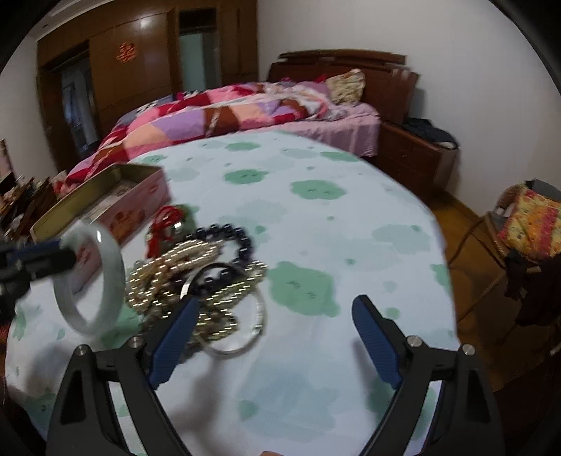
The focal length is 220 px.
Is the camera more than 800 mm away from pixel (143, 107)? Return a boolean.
True
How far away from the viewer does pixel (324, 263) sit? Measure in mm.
Its depth is about 183 mm.
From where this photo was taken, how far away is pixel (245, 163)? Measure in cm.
Somewhere near 33.5 cm.
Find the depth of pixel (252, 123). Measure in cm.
I'd say 98.1 cm.
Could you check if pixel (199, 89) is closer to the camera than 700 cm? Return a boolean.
True
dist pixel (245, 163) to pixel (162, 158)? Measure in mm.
Estimated: 191 mm.
